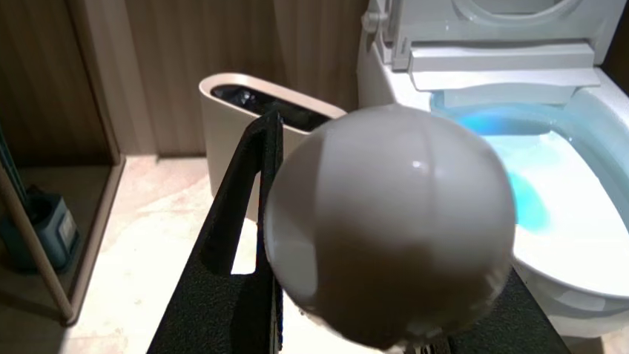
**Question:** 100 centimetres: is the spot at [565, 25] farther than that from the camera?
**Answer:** no

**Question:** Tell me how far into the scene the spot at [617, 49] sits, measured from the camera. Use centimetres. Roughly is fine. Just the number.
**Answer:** 111

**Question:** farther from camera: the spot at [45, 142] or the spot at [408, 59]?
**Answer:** spot at [45, 142]

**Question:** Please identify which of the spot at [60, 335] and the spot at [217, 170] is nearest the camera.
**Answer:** spot at [60, 335]

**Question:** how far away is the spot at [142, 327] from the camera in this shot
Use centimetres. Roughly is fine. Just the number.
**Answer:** 90

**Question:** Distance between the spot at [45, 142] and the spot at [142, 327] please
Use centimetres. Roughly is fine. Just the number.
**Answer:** 58

